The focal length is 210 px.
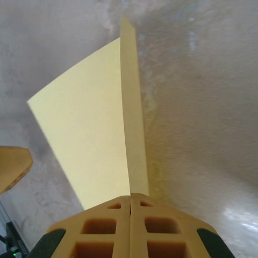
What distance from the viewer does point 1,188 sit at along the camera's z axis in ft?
0.785

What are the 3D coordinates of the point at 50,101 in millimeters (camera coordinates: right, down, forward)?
(-55, -19, 149)

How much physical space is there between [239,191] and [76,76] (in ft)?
0.383

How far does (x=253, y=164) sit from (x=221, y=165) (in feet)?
0.050

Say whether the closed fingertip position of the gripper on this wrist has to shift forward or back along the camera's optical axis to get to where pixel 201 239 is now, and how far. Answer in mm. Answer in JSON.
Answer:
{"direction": "back", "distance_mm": 36}

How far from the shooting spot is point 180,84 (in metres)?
0.118

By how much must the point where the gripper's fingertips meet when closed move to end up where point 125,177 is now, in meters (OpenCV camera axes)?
(-0.003, -0.005, 0.032)

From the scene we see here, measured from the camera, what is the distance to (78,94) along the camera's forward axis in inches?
5.52

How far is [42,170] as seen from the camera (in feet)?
0.967

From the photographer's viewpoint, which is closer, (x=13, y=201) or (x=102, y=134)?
(x=102, y=134)

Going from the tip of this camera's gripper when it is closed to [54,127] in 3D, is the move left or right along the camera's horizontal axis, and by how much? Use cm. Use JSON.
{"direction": "left", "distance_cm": 5.4}

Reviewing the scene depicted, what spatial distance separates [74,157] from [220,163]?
0.298ft

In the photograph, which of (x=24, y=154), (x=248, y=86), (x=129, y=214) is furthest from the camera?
(x=24, y=154)

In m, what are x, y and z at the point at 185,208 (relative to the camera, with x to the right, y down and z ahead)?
(0.034, 0.047, 0.125)

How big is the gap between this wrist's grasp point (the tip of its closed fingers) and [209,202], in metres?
0.047

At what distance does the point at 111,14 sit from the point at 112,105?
2.88 inches

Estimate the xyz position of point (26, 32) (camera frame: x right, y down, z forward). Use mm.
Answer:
(-136, -129, 280)

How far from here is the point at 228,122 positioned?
0.331 ft

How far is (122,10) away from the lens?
0.145 metres

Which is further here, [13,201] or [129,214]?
[13,201]

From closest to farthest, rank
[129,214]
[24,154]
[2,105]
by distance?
1. [129,214]
2. [24,154]
3. [2,105]

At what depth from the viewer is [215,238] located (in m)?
0.059

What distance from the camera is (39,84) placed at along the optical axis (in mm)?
267

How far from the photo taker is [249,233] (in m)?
0.099

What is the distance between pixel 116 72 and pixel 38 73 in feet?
0.576

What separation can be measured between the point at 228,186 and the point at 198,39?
2.98 inches

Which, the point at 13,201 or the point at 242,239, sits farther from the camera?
the point at 13,201
